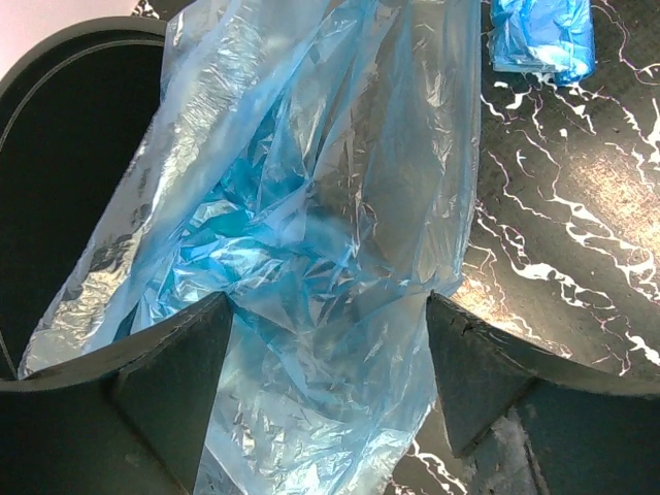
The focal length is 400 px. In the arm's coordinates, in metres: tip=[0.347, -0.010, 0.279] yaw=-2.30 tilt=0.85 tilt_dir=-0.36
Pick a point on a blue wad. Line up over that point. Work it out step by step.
Blue wad: at (543, 36)
Going straight down, the gripper lands at: (430, 248)
Offset right in the image: about 0.086 m
Offset up in the image: about 0.171 m
Image right, in the arm's axes = (cos(yaw), sin(yaw)) = (cos(-2.30), sin(-2.30)) = (-0.666, -0.746)
Image up, in the arm's axes = (-sin(yaw), cos(yaw)) = (0.746, -0.666)
Move = offset right * image right + offset up * image up = 0.086 * (-0.666, -0.746) + 0.171 * (0.746, -0.666) = (0.070, -0.178) m
Target = tip + move = (0.347, -0.010) + (0.070, -0.178) = (0.417, -0.188) m
Length of the move = sqrt(0.070^2 + (-0.178)^2) = 0.191 m
Lined up already (within 0.02 m)? 0.191 >= 0.02, so no
